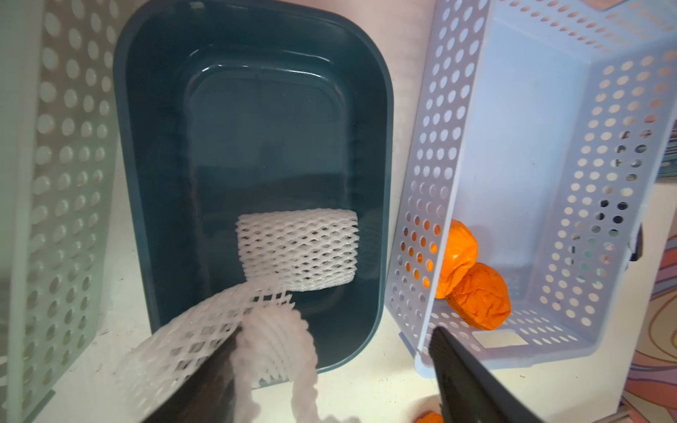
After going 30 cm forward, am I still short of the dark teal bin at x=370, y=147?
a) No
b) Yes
a
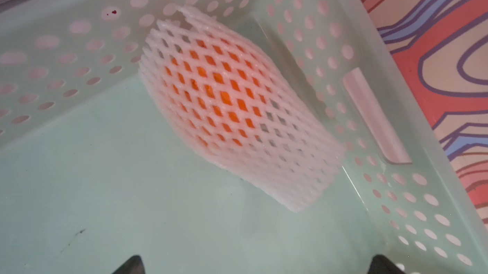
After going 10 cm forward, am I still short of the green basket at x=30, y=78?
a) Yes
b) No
b
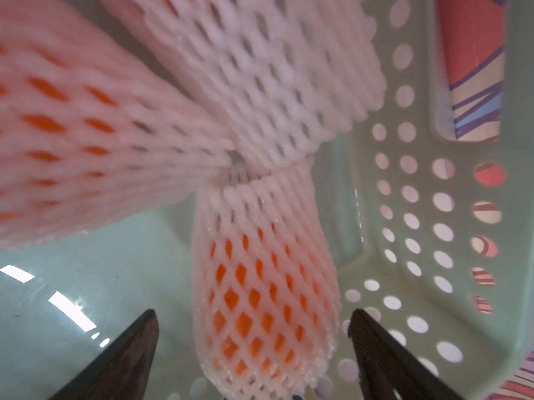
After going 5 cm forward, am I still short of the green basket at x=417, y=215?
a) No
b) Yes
a
